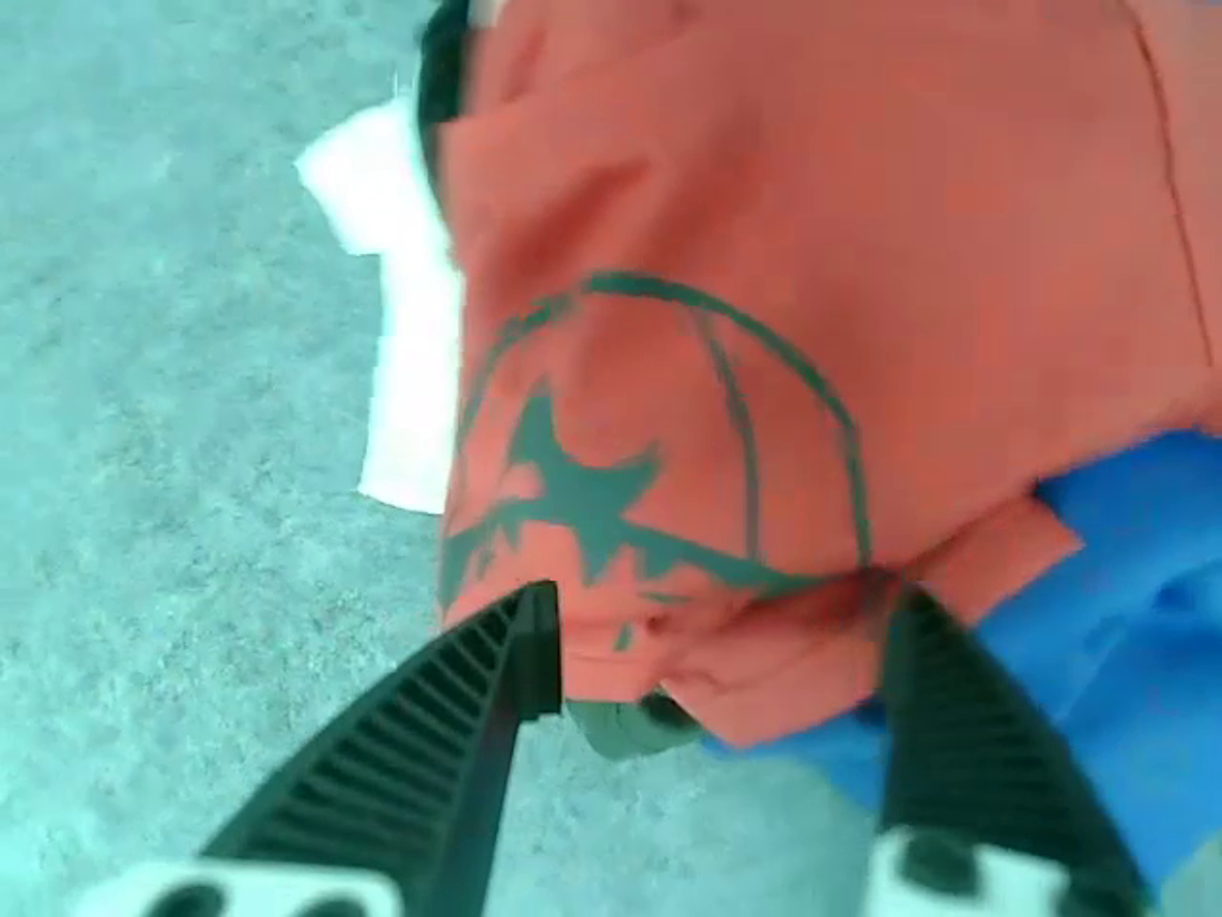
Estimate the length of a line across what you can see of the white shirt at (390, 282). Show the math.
Actual size ≈ 13.0 cm
Edges: (356, 113), (437, 515)
Size in the image = √((437 − 356)² + (515 − 113)²) = 410 px
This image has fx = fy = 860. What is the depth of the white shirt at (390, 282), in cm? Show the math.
Distance = focal length × actual size ÷ size in the image = 860 × 13.0 ÷ 410 = 27.3 cm
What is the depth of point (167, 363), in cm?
28.4
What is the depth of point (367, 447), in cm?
27.7
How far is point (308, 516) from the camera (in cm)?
28.0
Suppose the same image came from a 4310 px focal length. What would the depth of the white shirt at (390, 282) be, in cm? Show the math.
Distance = focal length × actual size ÷ size in the image = 4310 × 13.0 ÷ 410 = 136.7 cm
